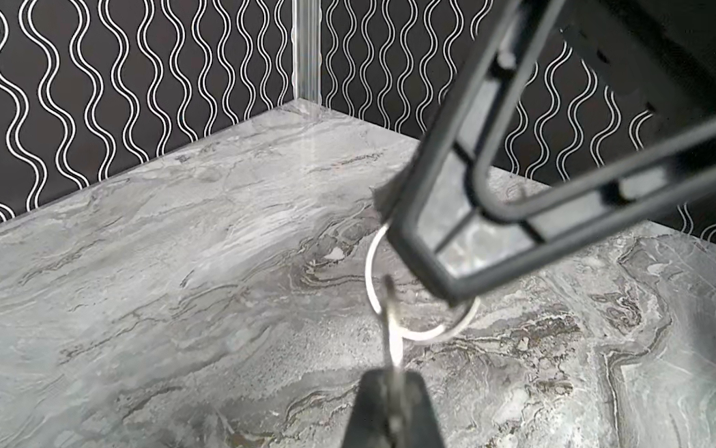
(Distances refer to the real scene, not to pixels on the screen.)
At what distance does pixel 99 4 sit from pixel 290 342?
1.465 ft

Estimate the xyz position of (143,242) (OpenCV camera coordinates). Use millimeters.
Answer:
(-222, 12, 514)

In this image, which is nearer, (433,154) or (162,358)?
(433,154)

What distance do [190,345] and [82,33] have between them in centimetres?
38.3

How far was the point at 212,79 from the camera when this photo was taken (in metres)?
0.715

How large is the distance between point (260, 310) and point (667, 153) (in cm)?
41.5

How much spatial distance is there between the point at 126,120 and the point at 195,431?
1.405ft

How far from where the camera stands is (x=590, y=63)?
0.304 feet

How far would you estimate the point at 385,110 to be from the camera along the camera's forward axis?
2.664 ft

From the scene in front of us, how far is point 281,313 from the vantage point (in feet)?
1.460

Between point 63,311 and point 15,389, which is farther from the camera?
point 63,311

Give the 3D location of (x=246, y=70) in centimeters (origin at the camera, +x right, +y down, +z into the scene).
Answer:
(-18.7, -24.7, 76.2)

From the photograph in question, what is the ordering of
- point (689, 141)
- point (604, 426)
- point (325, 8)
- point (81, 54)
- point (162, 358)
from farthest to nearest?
point (325, 8)
point (81, 54)
point (162, 358)
point (604, 426)
point (689, 141)

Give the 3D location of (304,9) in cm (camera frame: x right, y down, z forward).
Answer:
(-9.6, -36.7, 79.4)

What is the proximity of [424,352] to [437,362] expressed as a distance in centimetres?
1.4

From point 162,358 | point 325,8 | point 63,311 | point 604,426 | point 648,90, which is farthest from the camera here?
point 325,8

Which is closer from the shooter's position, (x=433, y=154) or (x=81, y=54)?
(x=433, y=154)

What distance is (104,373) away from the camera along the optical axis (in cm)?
39.5

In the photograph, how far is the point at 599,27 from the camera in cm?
8.3

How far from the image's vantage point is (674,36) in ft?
0.232

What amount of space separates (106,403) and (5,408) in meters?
0.065

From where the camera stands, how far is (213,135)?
709 millimetres

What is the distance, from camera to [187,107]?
701 mm
